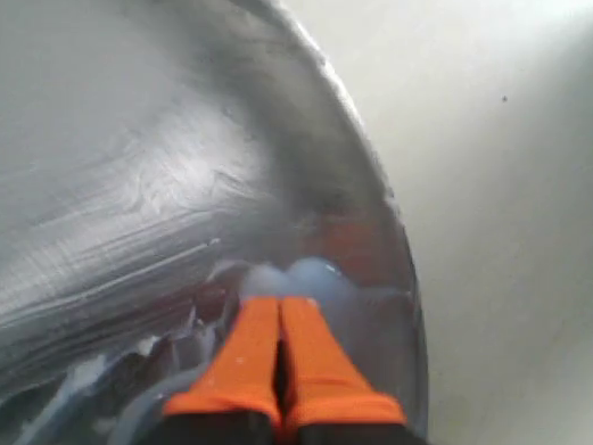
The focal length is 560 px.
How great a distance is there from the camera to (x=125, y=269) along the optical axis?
137 millimetres

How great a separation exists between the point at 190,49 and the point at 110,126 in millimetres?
28

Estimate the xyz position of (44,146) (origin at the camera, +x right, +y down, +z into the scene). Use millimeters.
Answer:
(-59, -18, 130)

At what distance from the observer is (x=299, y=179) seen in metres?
0.148

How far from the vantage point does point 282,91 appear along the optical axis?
14.2cm

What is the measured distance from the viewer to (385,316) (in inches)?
5.86

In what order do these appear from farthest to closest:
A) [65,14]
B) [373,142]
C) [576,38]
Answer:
[576,38], [373,142], [65,14]

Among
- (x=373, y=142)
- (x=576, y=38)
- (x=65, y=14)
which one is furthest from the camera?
(x=576, y=38)

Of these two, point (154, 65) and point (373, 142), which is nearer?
point (154, 65)

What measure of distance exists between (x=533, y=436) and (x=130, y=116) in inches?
5.78

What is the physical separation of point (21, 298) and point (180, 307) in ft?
0.120

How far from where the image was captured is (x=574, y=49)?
7.06 inches

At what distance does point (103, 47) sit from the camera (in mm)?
133

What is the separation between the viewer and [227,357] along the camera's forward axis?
0.296 feet

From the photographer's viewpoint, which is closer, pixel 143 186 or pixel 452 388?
pixel 143 186

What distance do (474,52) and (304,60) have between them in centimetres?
6.0

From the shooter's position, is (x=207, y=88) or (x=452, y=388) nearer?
(x=207, y=88)

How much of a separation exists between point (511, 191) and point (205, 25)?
0.335 feet

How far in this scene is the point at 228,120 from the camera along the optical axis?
0.144 meters

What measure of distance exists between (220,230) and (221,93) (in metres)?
0.035

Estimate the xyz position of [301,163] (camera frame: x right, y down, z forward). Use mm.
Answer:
(1, -16, 147)

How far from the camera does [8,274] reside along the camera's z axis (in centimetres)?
12.8

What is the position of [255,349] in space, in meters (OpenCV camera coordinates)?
(-0.007, 0.021, 0.093)
